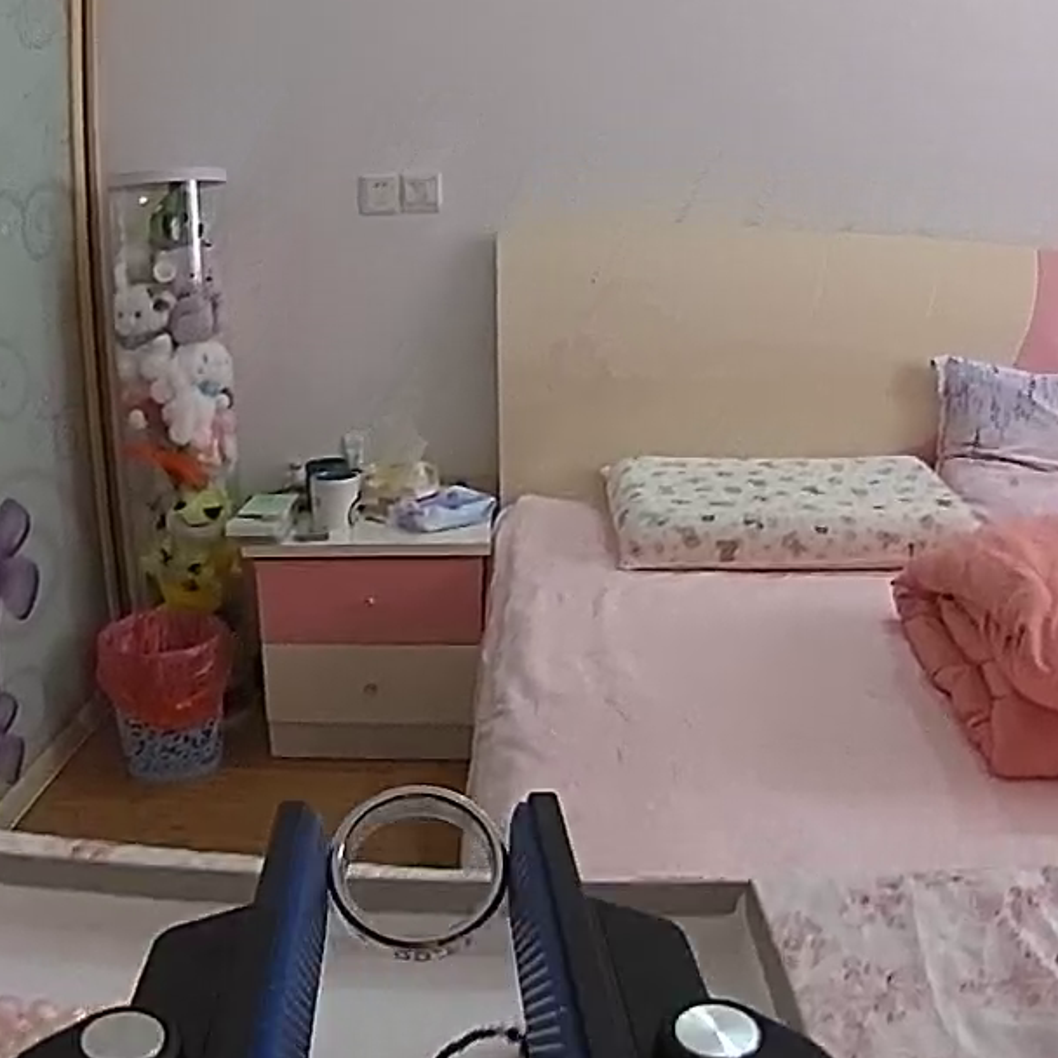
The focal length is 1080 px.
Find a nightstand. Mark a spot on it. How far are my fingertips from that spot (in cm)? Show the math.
Where the fingertips would meet: pixel (426, 857), depth ≈ 12.9 cm
Nightstand: pixel (368, 629), depth ≈ 203.0 cm
Ahead = object depth − fingertip depth = 203.0 − 12.9 = 190.1 cm
Right of the fingertips ≈ -9.5 cm
Down from the fingertips ≈ 9.2 cm
Distance = √(ahead² + right² + down²) = √(190.1² + (-9.5)² + 9.2²) = 190.6 cm
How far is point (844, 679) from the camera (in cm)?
134.4
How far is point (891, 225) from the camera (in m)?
2.063
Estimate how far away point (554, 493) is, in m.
2.203
